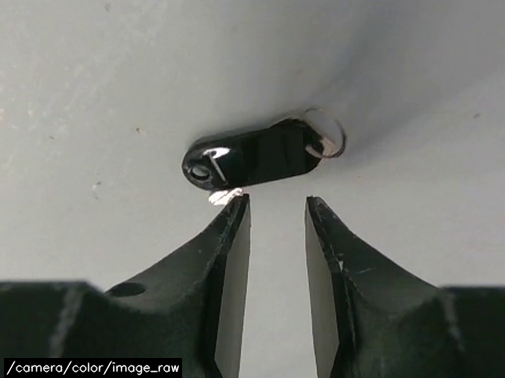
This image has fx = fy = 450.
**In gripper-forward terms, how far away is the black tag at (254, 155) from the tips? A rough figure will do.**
0.01 m.

